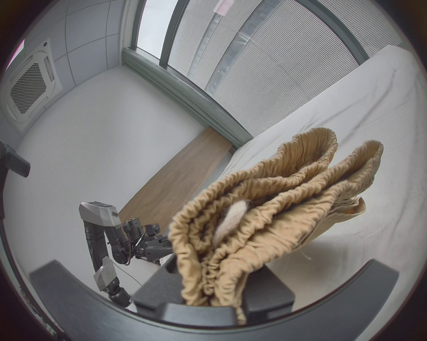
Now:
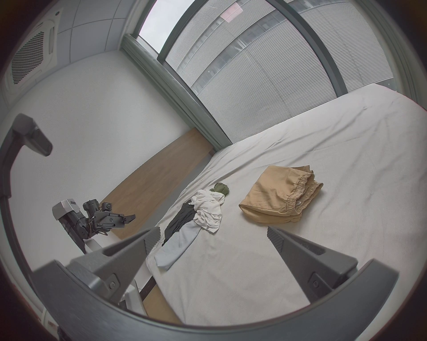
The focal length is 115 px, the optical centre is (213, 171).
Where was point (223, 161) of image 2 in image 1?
[245, 158]
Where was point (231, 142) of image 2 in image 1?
[252, 136]
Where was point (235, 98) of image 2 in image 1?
[248, 86]
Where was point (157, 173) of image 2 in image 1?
[173, 180]
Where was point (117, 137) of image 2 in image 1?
[129, 148]
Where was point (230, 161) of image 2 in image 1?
[252, 158]
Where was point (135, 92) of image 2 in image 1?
[143, 101]
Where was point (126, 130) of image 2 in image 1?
[138, 140]
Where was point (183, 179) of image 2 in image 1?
[202, 183]
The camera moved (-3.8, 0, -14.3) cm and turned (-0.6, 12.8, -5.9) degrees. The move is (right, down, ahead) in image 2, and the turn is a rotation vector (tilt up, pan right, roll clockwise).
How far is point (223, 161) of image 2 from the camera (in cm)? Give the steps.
Match in image 1: (245, 158)
Lens distortion: small
Corrected for the turn = (245, 158) rotated by (0.6, -12.8, 5.9) degrees = (220, 159)
Shift in x = 220 - 223 = -3 px, too small to triangulate
Depth ≈ 111.0 cm
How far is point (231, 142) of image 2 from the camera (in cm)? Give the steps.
Match in image 1: (252, 136)
Lens distortion: small
Corrected for the turn = (252, 136) rotated by (0.6, -12.8, 5.9) degrees = (228, 139)
Shift in x = 228 - 231 = -3 px, too small to triangulate
Depth ≈ 148.4 cm
